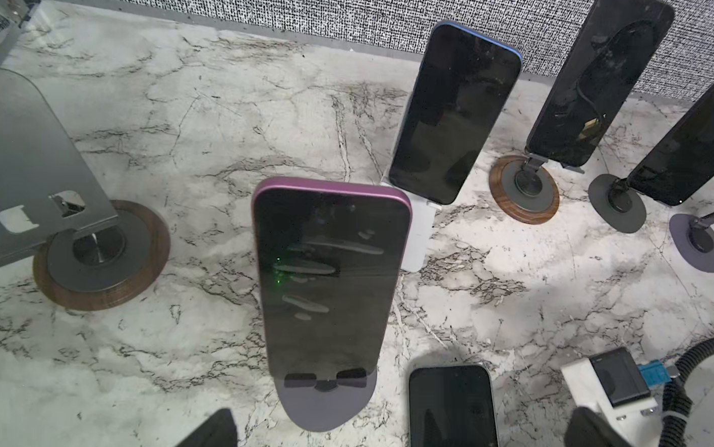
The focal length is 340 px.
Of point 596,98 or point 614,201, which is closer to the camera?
point 596,98

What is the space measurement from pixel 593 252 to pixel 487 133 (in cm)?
22.9

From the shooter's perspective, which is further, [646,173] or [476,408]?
[646,173]

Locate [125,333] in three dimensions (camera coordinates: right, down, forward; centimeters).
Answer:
(-18.3, 8.3, 29.6)

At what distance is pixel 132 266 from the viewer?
1.021ft

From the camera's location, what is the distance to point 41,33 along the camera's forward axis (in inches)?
16.73

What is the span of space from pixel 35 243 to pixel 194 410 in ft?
0.499

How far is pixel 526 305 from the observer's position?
0.338 metres

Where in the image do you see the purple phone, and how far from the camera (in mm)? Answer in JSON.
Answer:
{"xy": [329, 281], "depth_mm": 180}

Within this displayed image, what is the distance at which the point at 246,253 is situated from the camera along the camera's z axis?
0.336 meters

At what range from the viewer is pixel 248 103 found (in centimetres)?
41.7

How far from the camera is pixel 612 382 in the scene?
0.645 ft

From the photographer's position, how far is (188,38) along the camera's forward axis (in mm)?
452

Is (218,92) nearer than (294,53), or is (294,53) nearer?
(218,92)

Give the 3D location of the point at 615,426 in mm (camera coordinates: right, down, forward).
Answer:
(162, 119, 188)

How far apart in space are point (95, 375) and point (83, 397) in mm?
15

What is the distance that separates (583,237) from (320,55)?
403mm

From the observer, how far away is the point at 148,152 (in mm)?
374
